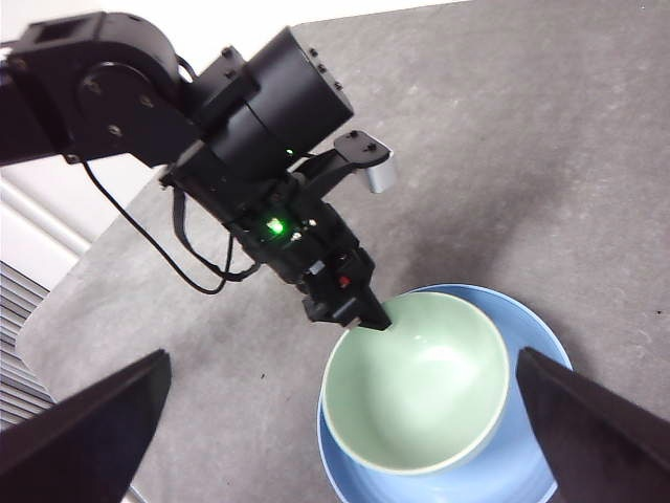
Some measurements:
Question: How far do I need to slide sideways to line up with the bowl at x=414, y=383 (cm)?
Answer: Right 5.5 cm.

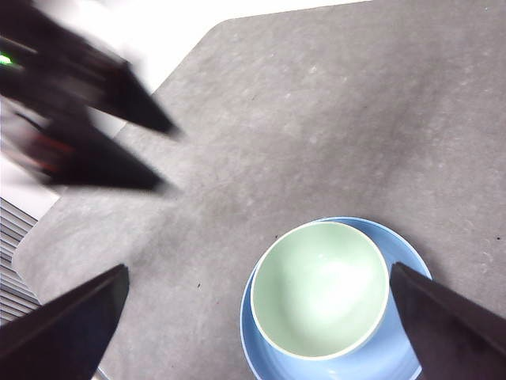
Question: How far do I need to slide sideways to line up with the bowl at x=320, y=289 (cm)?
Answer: Right 6.6 cm.

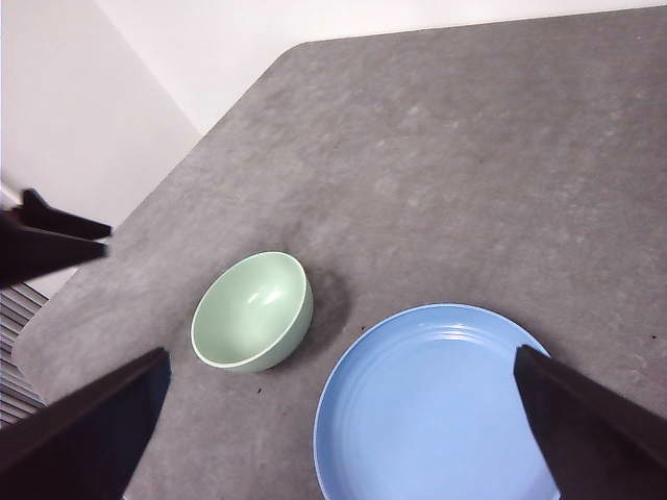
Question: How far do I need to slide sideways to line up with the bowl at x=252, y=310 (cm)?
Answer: Left 10.2 cm.

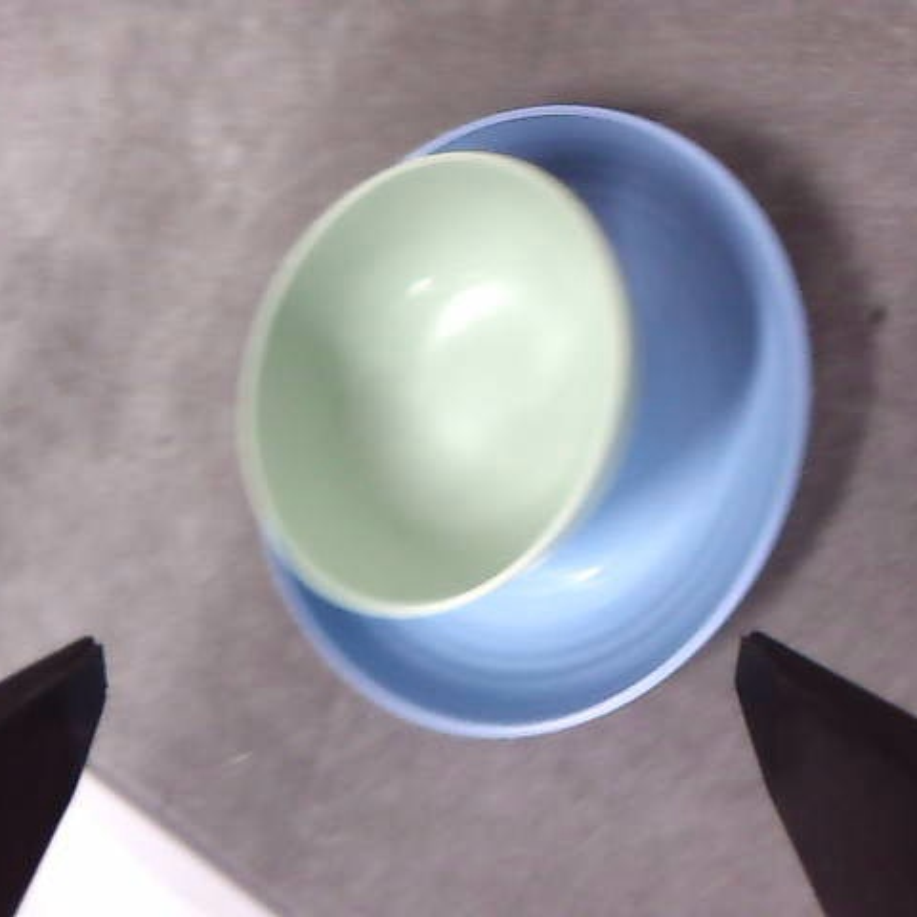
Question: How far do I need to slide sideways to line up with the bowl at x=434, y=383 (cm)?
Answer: Right 0.5 cm.

